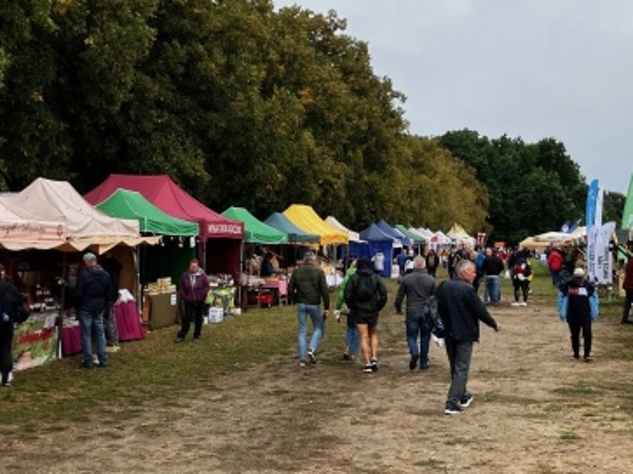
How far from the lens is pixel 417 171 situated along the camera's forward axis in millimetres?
64344

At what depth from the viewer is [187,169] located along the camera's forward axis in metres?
26.4

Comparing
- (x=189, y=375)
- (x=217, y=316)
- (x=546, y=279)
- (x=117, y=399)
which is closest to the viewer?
(x=117, y=399)

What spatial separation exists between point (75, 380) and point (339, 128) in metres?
30.7

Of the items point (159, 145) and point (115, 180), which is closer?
point (115, 180)

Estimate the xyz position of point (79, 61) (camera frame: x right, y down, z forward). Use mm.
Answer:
(-6287, -4646, 23522)

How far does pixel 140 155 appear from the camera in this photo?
84.6 ft

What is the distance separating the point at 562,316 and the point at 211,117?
1285 centimetres

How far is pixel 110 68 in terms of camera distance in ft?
74.6

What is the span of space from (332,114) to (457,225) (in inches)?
1557

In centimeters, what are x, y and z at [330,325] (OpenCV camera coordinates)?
(32, 203, 2042)

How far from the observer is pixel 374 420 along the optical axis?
30.6 ft

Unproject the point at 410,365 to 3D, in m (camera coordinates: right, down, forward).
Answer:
(1.43, 1.95, 13.49)

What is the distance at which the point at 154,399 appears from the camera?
10.8m

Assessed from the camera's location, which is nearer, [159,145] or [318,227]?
[159,145]

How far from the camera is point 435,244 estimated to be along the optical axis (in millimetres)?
54490

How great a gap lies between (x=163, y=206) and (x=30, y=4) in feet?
17.5

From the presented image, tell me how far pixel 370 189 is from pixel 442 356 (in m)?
31.7

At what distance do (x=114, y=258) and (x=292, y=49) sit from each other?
21803mm

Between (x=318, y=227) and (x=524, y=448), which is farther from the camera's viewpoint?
(x=318, y=227)

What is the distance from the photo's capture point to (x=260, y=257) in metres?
28.5

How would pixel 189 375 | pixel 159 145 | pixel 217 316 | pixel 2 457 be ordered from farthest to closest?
pixel 159 145 → pixel 217 316 → pixel 189 375 → pixel 2 457

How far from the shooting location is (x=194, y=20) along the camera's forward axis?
27611 mm
